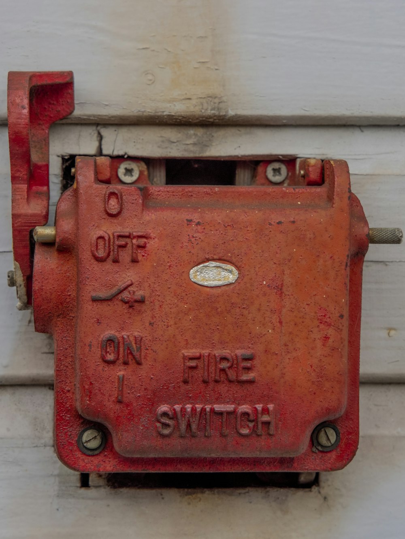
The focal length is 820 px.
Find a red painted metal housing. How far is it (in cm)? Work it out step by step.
Pixel: (184, 326)
Opposite edges: (11, 159), (357, 437)
Apparent size = √((357 − 11)² + (437 − 159)²) = 444 px
Physical size ≈ 26.5 cm
Distance = focal length × physical size ÷ apparent size = 820 × 26.5 ÷ 444 = 48.9 cm
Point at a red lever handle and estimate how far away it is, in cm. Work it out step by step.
Pixel: (31, 158)
Opposite edges: (18, 307), (39, 72)
Apparent size = √((39 − 18)² + (307 − 72)²) = 236 px
Physical size ≈ 15.2 cm
Distance = focal length × physical size ÷ apparent size = 820 × 15.2 ÷ 236 = 52.8 cm
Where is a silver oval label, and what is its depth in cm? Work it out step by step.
Pixel: (214, 274)
Opposite edges: (190, 274), (239, 273)
Apparent size = √((239 − 190)² + (274 − 273)²) = 49 px
Physical size ≈ 2.9 cm
Distance = focal length × physical size ÷ apparent size = 820 × 2.9 ÷ 49 = 48.5 cm
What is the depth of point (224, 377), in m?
0.489
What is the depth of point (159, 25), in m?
0.544
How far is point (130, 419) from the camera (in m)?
0.487
